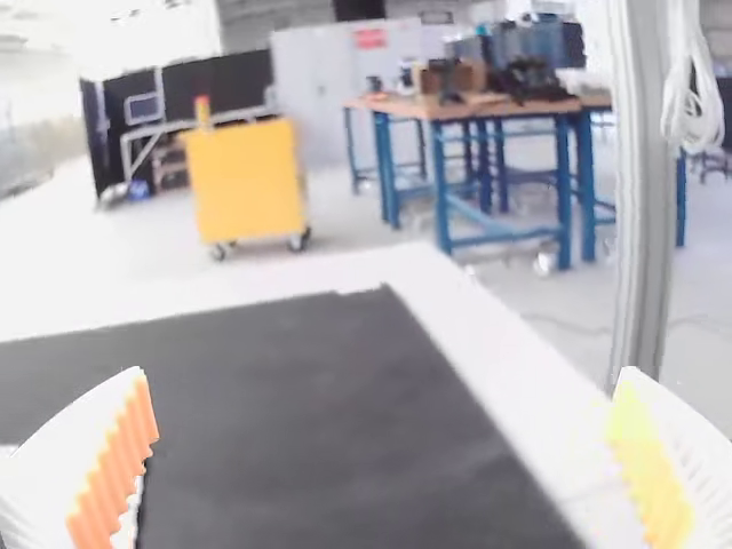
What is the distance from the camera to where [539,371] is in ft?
2.113

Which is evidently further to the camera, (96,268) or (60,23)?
(60,23)

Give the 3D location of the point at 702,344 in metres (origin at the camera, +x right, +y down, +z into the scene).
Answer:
(1.354, 0.234, 2.264)

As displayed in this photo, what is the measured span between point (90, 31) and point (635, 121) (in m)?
7.582

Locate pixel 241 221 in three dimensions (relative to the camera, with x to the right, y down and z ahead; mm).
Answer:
(-787, -397, 3667)

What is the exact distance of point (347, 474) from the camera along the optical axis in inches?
19.44

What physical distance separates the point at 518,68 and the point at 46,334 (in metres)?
2.988

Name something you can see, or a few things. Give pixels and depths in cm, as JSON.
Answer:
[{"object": "floor", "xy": [68, 268], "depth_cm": 399.1}]

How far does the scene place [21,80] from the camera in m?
6.621

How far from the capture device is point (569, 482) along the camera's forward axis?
0.455 meters

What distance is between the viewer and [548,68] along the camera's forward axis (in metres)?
3.097

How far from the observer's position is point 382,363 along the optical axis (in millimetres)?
692

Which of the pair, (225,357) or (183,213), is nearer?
(225,357)

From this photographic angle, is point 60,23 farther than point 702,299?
Yes

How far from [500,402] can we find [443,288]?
1.131 ft

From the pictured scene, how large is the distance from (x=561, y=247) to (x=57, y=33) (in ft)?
22.573

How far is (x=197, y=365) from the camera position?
0.719 metres

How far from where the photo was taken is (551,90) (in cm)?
289.8
